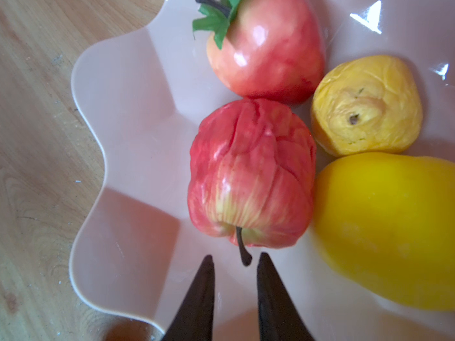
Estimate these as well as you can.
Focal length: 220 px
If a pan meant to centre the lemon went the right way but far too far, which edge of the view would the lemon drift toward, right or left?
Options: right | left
left
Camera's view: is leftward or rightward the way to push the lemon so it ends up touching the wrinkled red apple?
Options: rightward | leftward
leftward
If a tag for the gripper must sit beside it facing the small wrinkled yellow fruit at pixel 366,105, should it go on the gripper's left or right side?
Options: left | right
right
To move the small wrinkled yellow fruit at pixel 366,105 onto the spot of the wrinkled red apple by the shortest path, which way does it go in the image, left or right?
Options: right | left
left
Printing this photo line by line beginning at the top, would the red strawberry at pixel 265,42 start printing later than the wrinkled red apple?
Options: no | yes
no
